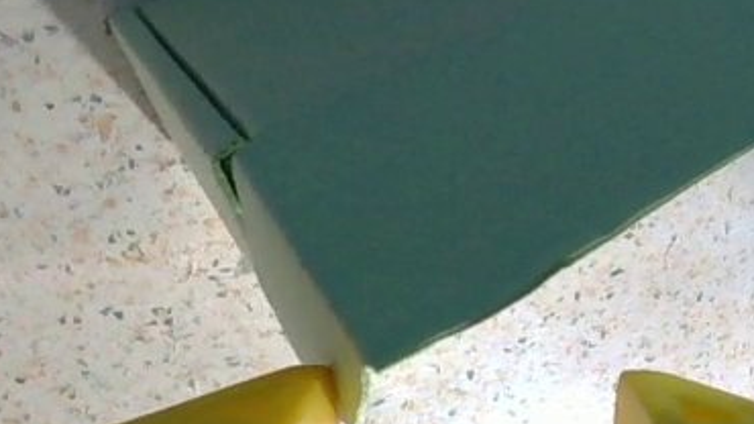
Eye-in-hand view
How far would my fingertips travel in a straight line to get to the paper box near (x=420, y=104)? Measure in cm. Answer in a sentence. The paper box near (x=420, y=104) sits 4.0 centimeters from the gripper's fingertips.
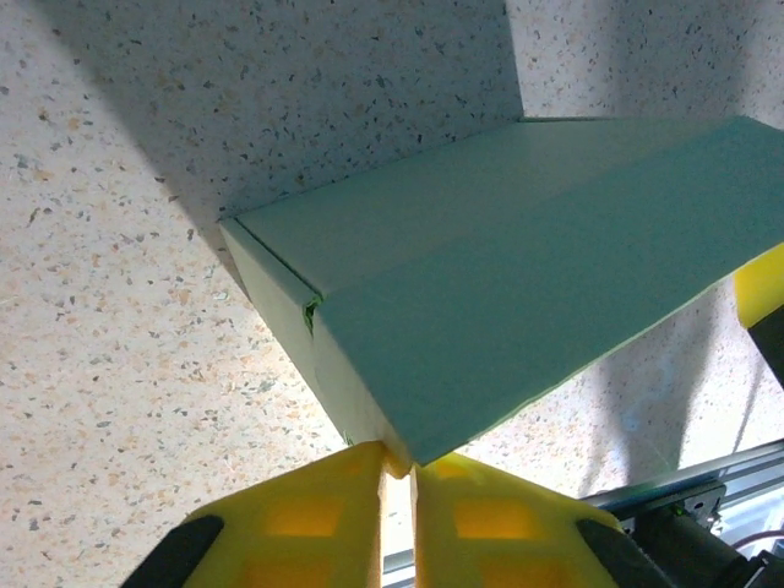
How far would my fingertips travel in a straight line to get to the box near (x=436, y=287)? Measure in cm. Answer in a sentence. The box near (x=436, y=287) sits 3.8 centimeters from the gripper's fingertips.
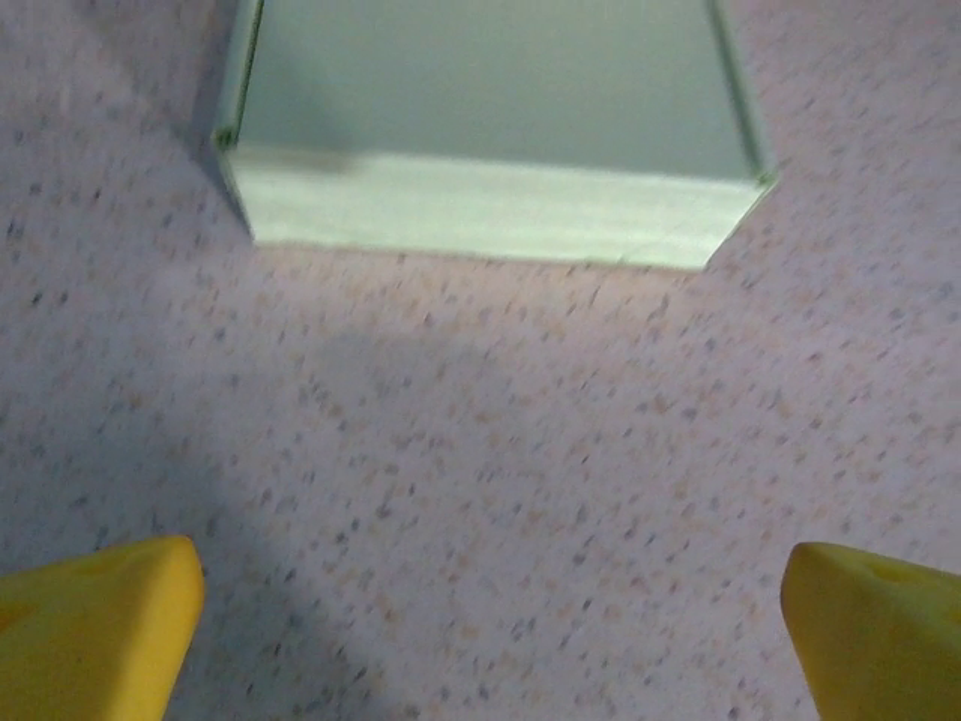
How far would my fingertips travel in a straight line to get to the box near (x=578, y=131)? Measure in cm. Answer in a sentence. The box near (x=578, y=131) sits 12.2 centimeters from the gripper's fingertips.
